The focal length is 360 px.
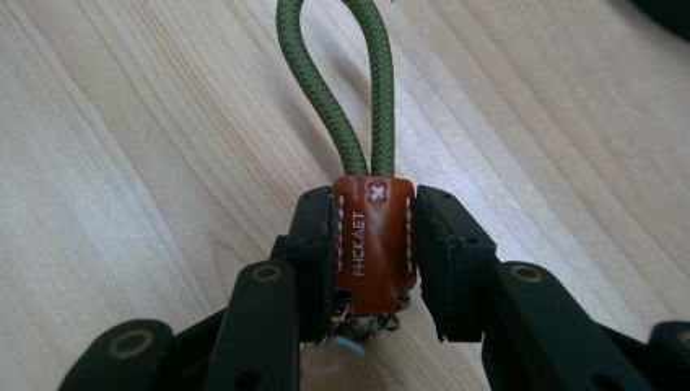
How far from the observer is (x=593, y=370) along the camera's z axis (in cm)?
4.8

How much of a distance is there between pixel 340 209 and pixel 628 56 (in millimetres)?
129

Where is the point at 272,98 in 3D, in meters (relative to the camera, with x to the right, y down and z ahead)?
(-0.028, -0.037, 0.137)

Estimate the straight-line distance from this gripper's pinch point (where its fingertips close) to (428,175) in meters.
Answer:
0.034

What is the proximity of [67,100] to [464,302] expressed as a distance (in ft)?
0.529

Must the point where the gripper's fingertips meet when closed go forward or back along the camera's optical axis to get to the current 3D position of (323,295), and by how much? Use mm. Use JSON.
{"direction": "back", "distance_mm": 35}

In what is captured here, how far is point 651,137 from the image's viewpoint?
0.132 m

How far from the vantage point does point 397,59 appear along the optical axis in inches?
5.37

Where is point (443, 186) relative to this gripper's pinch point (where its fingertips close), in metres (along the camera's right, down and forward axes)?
(0.028, -0.010, 0.020)

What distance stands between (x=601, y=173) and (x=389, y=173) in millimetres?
88

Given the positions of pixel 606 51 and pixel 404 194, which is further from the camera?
pixel 606 51

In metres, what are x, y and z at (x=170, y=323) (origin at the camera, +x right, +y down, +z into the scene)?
(-0.065, 0.048, 0.132)

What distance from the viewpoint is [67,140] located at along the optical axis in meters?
0.138

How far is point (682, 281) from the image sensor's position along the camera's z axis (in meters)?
0.128

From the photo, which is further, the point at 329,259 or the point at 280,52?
the point at 280,52

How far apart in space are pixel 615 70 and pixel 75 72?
0.211 meters

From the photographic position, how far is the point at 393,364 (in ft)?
0.423

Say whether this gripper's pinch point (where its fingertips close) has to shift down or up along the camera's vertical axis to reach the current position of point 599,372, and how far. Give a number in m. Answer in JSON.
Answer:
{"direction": "down", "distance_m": 0.017}

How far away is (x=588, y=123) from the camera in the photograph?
0.133 m

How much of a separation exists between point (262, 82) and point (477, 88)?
0.083m

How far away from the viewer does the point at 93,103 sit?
13.9 cm

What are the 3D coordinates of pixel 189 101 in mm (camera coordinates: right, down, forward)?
(-60, -36, 138)

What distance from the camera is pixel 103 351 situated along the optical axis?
54 millimetres

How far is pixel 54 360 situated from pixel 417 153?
15.7 cm

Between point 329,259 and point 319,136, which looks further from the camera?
point 319,136
